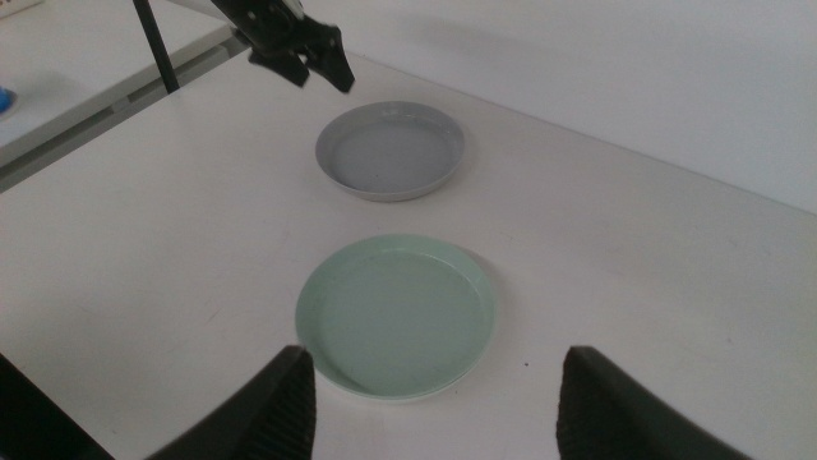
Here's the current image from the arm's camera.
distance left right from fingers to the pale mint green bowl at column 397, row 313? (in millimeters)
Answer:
16 mm left
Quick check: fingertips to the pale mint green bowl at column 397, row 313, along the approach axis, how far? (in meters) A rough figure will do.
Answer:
roughly 0.38 m
